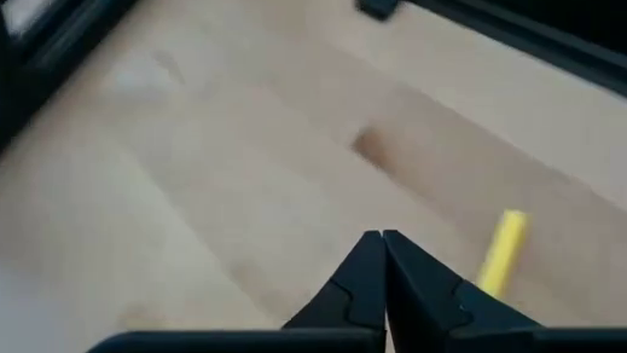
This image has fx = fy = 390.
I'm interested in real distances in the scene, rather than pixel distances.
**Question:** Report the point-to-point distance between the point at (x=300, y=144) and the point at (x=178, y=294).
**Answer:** 11 cm

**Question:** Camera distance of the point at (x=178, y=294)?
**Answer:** 23 cm

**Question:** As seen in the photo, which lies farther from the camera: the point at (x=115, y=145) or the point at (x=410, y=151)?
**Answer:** the point at (x=115, y=145)

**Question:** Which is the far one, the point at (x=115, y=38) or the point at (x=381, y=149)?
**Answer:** the point at (x=115, y=38)

